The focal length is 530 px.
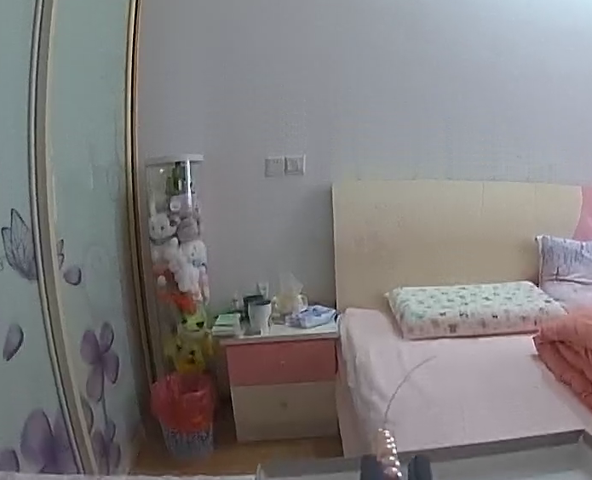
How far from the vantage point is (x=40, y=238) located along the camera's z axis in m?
1.445

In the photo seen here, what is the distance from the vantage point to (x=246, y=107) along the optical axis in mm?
2294

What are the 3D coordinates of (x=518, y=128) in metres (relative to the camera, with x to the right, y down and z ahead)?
(1.013, -0.563, 2.281)

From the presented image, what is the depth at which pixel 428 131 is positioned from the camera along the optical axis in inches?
90.22

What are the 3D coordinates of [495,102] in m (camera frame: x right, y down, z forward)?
(0.893, -0.674, 2.273)

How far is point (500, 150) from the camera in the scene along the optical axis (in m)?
2.288

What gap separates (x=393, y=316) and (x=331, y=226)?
0.489 metres

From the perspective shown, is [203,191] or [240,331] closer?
[240,331]

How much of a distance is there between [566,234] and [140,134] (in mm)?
2015

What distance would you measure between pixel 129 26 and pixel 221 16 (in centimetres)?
42.0

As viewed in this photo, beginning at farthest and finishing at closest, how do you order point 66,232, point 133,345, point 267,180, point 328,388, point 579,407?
1. point 267,180
2. point 133,345
3. point 328,388
4. point 66,232
5. point 579,407

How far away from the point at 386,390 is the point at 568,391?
0.531 m

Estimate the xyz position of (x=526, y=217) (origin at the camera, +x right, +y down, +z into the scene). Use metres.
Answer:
(1.038, -0.130, 2.228)

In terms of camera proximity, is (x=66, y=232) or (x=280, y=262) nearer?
(x=66, y=232)

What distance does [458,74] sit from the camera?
226.9 centimetres

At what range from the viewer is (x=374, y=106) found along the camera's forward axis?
7.500 ft

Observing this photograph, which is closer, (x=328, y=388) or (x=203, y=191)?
(x=328, y=388)

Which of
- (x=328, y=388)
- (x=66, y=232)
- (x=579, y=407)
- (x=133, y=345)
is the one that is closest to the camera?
(x=579, y=407)

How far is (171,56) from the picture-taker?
2.280 m

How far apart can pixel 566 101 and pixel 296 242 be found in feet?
4.832

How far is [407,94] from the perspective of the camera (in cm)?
228.1

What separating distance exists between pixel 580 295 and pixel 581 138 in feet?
2.757

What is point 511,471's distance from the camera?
0.424 metres
